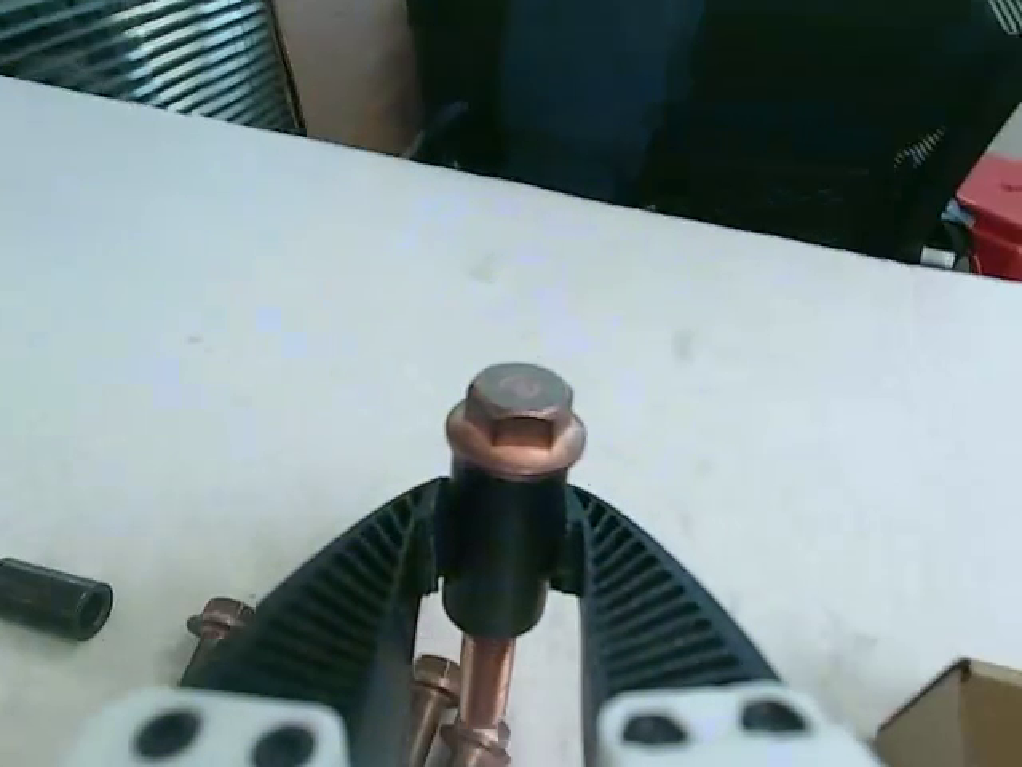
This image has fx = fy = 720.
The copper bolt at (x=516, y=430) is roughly 2.1cm across.
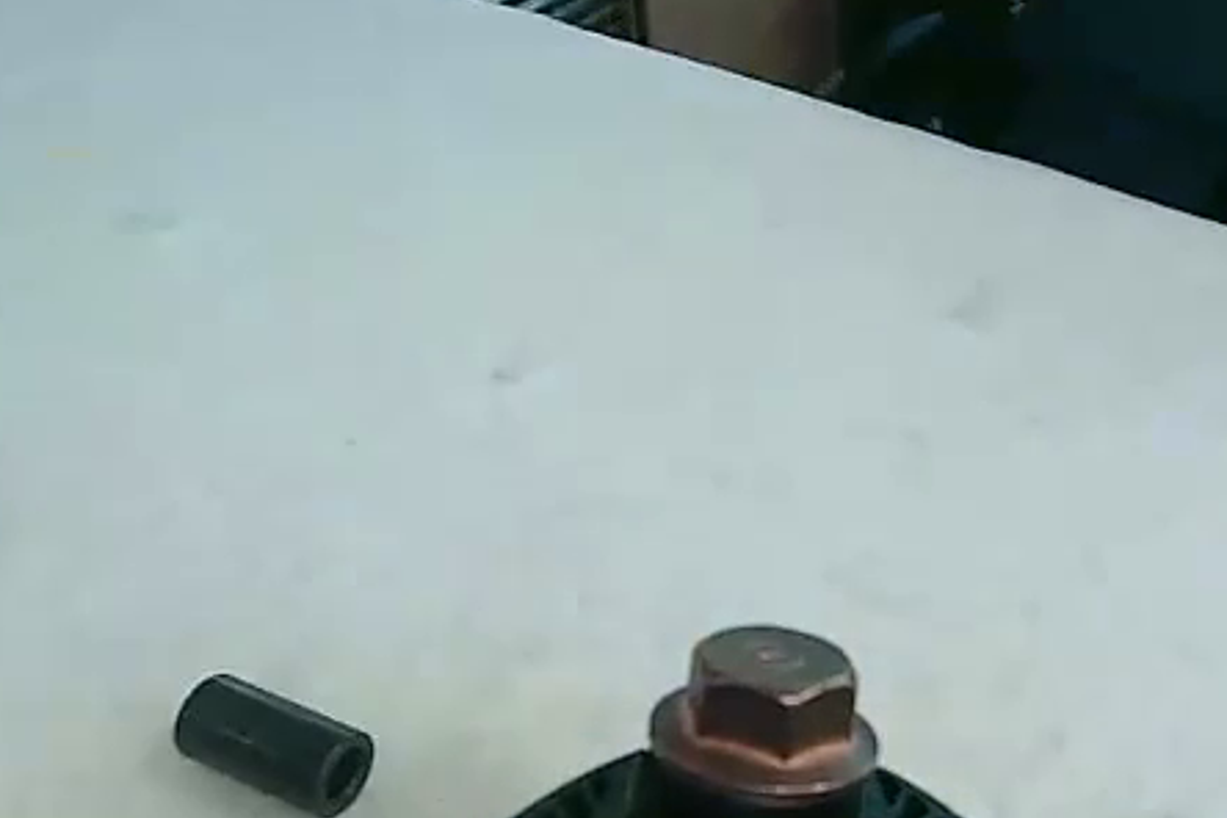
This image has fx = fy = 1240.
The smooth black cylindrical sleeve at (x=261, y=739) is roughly 1.7cm across.
